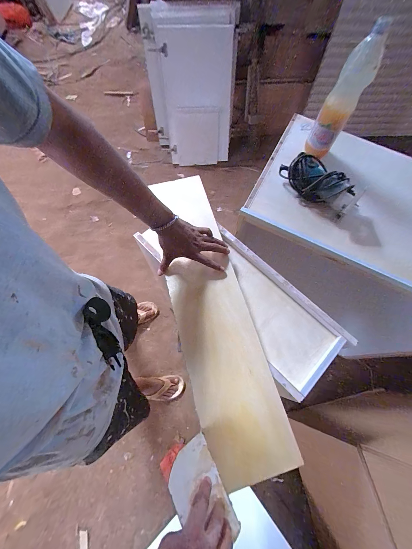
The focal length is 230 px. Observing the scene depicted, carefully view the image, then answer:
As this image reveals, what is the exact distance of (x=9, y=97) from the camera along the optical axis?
22.2 centimetres

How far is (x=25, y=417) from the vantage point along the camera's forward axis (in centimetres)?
20.3

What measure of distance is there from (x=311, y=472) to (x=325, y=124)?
1.432 metres

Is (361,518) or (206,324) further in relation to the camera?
(361,518)

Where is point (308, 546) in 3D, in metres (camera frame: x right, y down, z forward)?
(0.414, 1.097, 0.917)

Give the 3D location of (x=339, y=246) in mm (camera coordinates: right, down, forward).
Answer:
(405, -85, 691)

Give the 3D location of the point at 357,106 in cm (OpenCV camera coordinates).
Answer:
(43.0, -47.6, 64.4)

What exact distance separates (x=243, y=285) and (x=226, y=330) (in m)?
0.138

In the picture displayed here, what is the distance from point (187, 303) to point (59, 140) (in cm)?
37.8

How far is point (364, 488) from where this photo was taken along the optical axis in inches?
36.52

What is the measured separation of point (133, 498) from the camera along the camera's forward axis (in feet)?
3.384

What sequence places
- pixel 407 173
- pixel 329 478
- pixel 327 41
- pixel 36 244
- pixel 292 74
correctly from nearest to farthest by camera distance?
pixel 36 244
pixel 327 41
pixel 292 74
pixel 407 173
pixel 329 478

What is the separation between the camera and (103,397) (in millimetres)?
391

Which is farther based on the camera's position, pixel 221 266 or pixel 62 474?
pixel 62 474

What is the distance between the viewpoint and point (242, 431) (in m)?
0.453

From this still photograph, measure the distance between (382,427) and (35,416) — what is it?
1130 millimetres

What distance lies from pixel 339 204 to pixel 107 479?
1474 millimetres

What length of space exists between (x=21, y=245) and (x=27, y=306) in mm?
57

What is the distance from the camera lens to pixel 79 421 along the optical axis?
0.348 meters

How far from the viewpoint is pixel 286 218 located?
74.1 cm

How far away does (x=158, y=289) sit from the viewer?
142.9 cm

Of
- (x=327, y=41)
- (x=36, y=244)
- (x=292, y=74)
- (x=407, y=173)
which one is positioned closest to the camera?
(x=36, y=244)

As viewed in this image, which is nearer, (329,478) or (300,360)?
(300,360)
